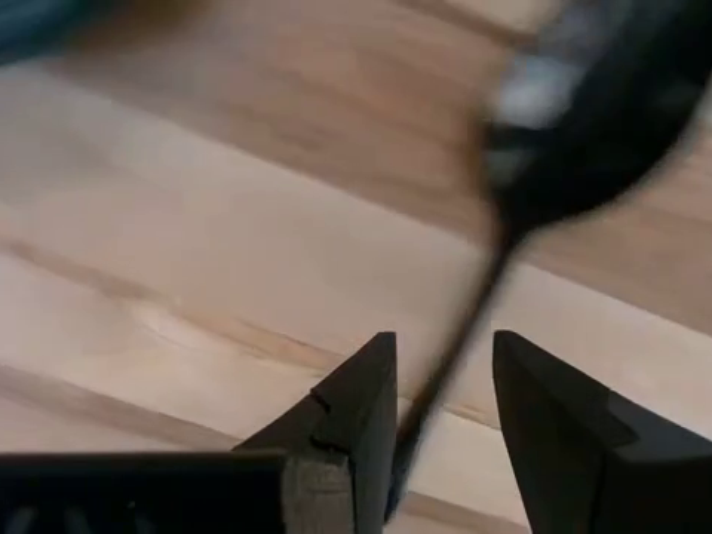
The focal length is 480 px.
- What's the distance to the spot at pixel (x=454, y=303) from the camera position, in centimeters? Round it. Answer in a sentence.
- The camera sees the spot at pixel (x=454, y=303) at a depth of 12 cm.
- How much distance separates the camera from the spot at pixel (x=181, y=181), in centimeters? Round it. Answer in a sentence.
- From the lens, the spot at pixel (x=181, y=181) is about 12 cm away.
- Tell me the distance from the viewpoint to the spot at pixel (x=583, y=89). (in centimeters) Round it. Answer in a sentence.
- The spot at pixel (x=583, y=89) appears at a camera distance of 9 cm.
- the spot at pixel (x=595, y=192) or the spot at pixel (x=70, y=215) nearer to camera
Answer in a sentence.
- Comparing the spot at pixel (x=595, y=192) and the spot at pixel (x=70, y=215), the smaller distance from the camera belongs to the spot at pixel (x=595, y=192).
